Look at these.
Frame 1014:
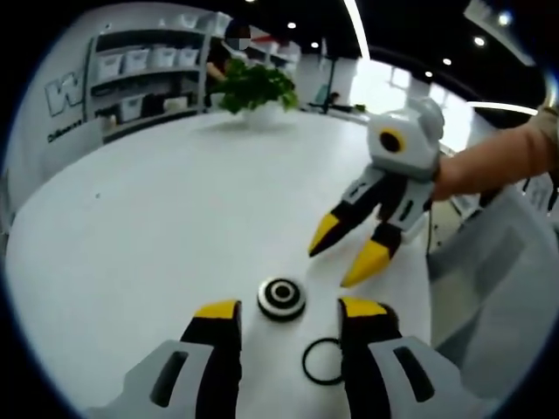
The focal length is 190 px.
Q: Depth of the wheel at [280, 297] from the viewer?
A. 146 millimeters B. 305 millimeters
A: A.
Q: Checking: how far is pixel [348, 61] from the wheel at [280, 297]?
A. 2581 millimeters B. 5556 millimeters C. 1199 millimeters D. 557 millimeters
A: B.
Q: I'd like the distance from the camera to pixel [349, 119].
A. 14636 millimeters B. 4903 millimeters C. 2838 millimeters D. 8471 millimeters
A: C.
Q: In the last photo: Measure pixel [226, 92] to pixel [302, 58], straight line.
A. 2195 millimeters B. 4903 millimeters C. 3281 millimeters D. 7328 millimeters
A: B.
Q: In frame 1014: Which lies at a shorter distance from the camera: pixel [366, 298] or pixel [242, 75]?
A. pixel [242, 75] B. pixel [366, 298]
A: B.
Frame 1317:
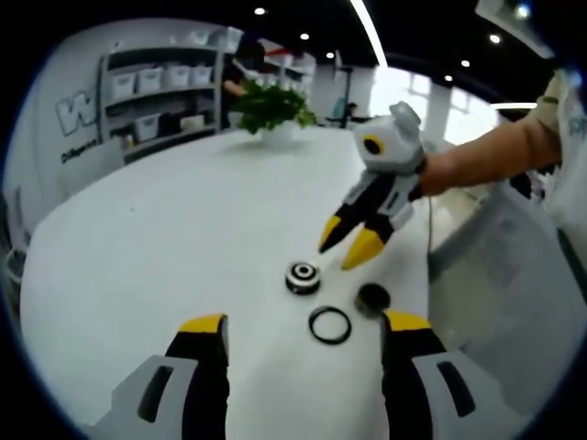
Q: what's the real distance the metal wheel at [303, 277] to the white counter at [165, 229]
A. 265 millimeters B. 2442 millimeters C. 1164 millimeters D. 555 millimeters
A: A.
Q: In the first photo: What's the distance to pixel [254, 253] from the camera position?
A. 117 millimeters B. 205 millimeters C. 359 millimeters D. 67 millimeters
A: B.
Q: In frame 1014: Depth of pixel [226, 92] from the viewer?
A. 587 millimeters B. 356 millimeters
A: A.
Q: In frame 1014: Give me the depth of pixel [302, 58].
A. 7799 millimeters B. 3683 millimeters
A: B.
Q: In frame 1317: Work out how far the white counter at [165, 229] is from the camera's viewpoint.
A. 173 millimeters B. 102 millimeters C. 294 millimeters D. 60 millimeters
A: C.
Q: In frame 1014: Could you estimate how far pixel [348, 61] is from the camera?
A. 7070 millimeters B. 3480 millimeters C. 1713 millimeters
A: B.
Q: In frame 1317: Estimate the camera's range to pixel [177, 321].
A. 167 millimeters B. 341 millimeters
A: A.
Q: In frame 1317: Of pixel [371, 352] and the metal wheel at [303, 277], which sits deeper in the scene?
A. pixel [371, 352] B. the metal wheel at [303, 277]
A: B.
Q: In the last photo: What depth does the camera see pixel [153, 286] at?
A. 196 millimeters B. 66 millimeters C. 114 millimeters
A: A.
